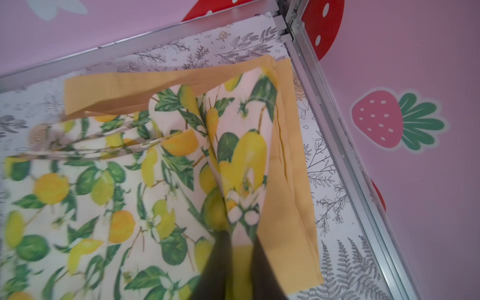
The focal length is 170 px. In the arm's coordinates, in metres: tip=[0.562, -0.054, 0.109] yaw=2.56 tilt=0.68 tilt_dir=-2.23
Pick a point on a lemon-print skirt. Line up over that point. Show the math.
Lemon-print skirt: pixel (132, 188)
Where the gripper would land: (238, 243)
Offset right in the picture ≈ -0.082 m
Offset up in the picture ≈ 0.027 m
Picture right, in the arm's axes = (cos(yaw), sin(yaw)) = (cos(2.56), sin(2.56)) = (-0.836, 0.549)
Picture up, in the arm's axes = (-sin(yaw), cos(yaw)) = (-0.549, -0.836)
Move = offset right × picture right + offset up × picture up = -0.082 × (-0.836, 0.549) + 0.027 × (-0.549, -0.836) = (0.054, -0.068) m
Goal = tip + move = (0.562, -0.054) + (0.054, -0.068) = (0.616, -0.122) m
Length of the move = √(0.054² + (-0.068)²) = 0.087 m
Lined up already (within 0.02 m)? 0.087 ≥ 0.02, so no
